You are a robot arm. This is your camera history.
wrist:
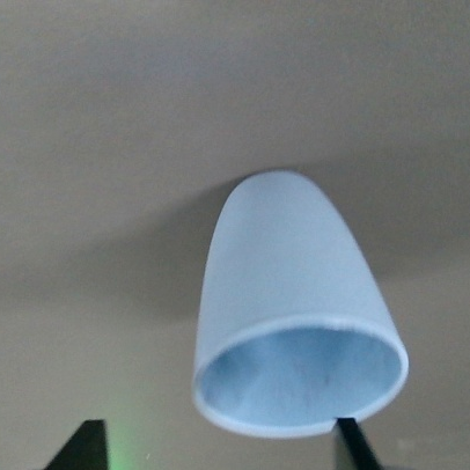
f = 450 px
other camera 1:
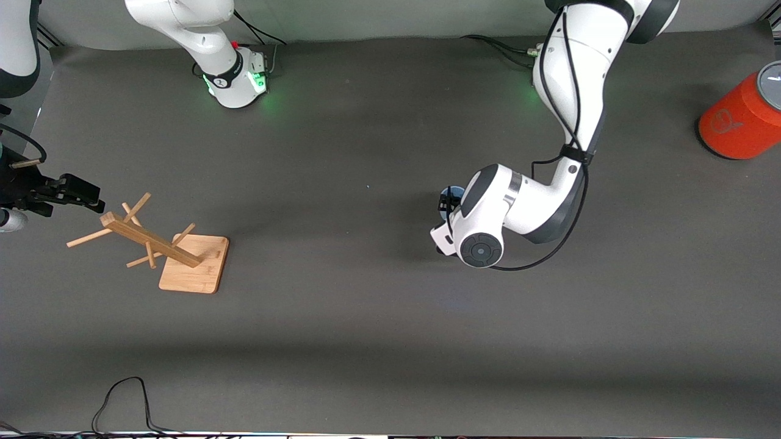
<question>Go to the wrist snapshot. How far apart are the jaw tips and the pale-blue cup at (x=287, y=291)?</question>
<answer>roughly 6.5 cm</answer>
